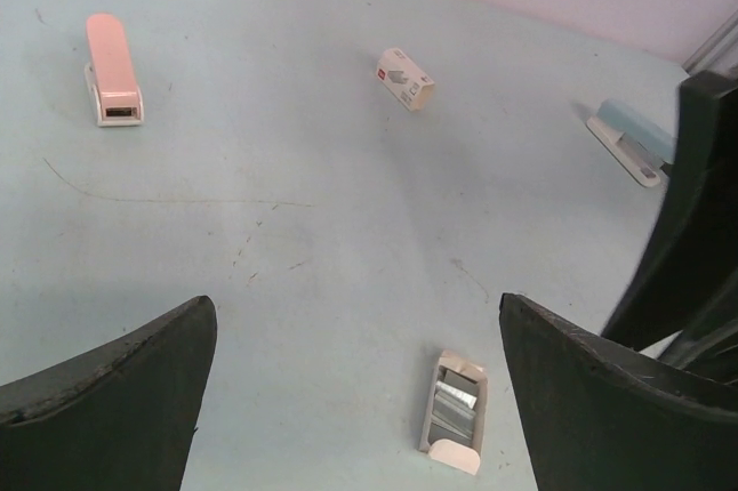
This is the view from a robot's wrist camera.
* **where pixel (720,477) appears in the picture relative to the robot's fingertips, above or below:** Below.
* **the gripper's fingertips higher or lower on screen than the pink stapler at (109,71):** Lower.
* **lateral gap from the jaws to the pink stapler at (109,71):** 15.5 centimeters to the left.
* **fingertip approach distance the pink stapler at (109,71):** 19.7 centimeters.
